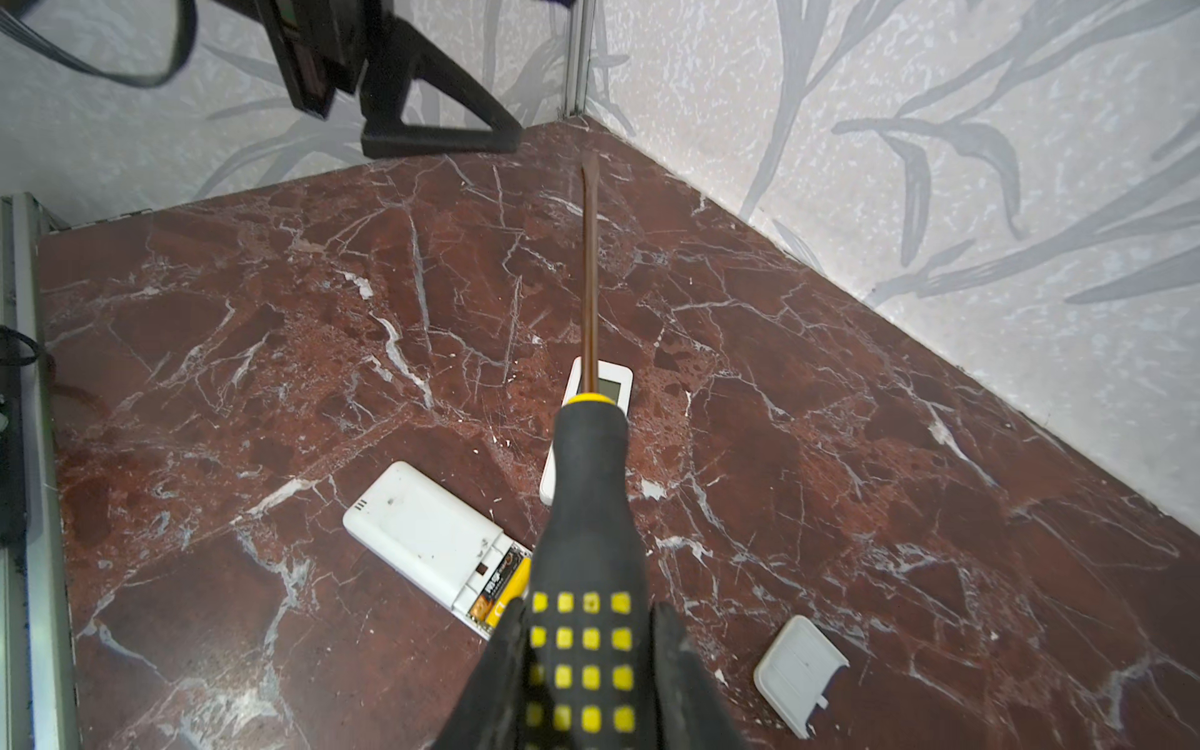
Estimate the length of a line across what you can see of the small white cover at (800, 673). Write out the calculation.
Physical span ≈ 5.6 cm
Endpoints: (776, 711), (825, 637)
Apparent span = √((825 − 776)² + (711 − 637)²) = 89 px
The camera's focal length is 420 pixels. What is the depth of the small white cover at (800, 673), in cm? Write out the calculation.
Distance from the camera = focal length × physical span / apparent span = 420 × 5.6 / 89 = 26.4 cm
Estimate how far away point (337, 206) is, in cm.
50.4
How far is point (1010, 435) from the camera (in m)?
0.41
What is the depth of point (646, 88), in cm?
67.0
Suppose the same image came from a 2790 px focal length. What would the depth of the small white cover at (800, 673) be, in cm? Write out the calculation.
Distance from the camera = focal length × physical span / apparent span = 2790 × 5.6 / 89 = 175.6 cm
